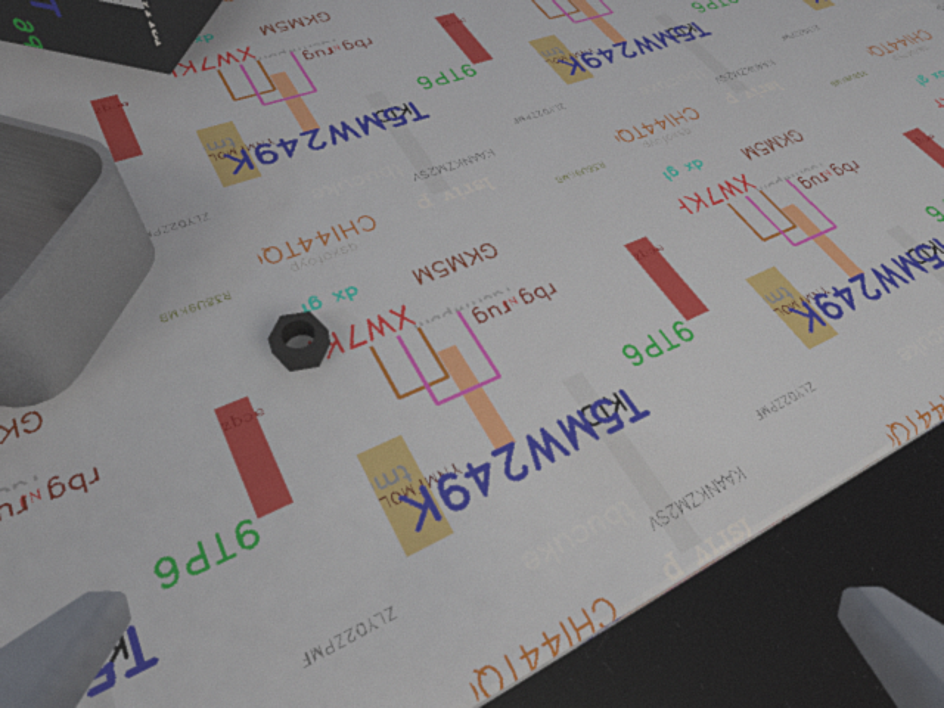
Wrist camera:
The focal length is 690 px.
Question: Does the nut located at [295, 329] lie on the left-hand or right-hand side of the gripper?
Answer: Should be left.

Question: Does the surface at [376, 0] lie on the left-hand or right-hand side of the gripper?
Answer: Should be left.

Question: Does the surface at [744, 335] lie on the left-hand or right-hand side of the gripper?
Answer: Should be right.

